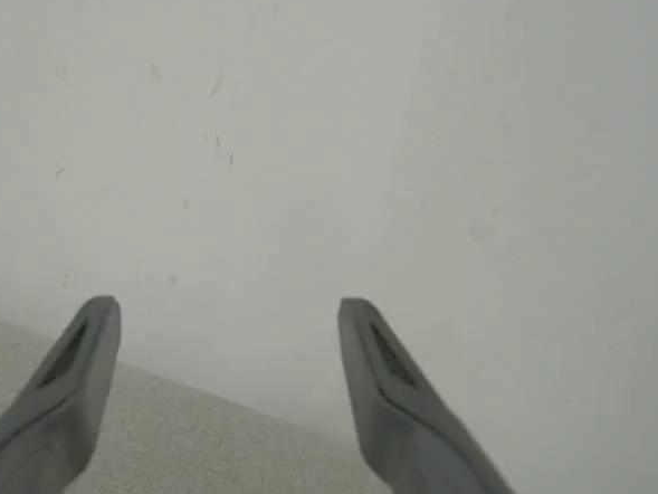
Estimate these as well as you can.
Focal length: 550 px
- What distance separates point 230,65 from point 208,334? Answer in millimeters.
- The distance is about 295 mm.
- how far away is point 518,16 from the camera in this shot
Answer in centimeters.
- Somewhere near 49.2 cm.
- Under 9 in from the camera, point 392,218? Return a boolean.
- False
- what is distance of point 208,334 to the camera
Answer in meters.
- The camera is 0.615 m from point 208,334.
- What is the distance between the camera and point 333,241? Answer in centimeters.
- It's about 56.8 cm away.
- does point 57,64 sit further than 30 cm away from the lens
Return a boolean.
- True
